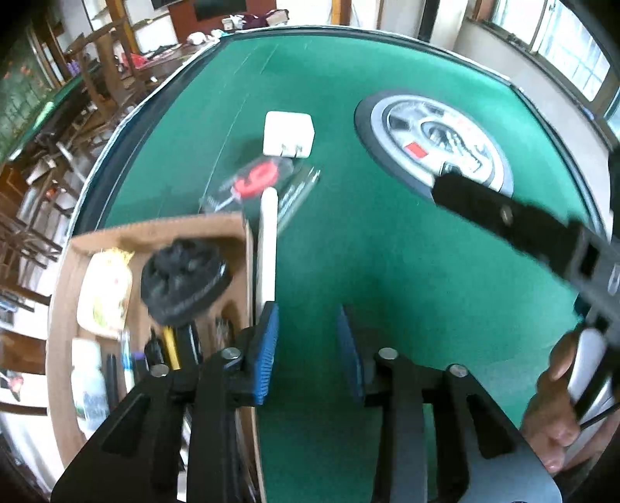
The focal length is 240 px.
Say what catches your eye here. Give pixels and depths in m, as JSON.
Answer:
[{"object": "green felt table", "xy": [387, 271], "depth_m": 0.176}]

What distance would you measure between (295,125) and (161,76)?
5.204 ft

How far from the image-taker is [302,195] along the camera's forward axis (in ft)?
0.633

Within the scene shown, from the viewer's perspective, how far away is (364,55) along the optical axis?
332 millimetres

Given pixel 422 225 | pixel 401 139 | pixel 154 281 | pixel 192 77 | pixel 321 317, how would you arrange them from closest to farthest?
pixel 154 281
pixel 321 317
pixel 422 225
pixel 401 139
pixel 192 77

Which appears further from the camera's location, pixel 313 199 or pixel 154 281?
pixel 313 199

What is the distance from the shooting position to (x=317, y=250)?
18.3 centimetres

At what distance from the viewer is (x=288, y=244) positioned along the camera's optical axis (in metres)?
0.185

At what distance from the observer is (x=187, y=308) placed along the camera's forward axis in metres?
0.130

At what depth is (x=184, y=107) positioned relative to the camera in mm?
269

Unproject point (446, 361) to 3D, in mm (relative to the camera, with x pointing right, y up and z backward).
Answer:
(107, -81, -147)

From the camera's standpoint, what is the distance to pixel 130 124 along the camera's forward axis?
25.7 cm

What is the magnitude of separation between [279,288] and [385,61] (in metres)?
0.447

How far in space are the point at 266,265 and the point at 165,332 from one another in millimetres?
89

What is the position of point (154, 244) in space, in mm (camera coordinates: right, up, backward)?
(-116, 8, -156)

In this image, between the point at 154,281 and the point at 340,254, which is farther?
the point at 340,254

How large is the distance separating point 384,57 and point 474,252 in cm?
41.7

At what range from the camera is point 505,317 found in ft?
0.511
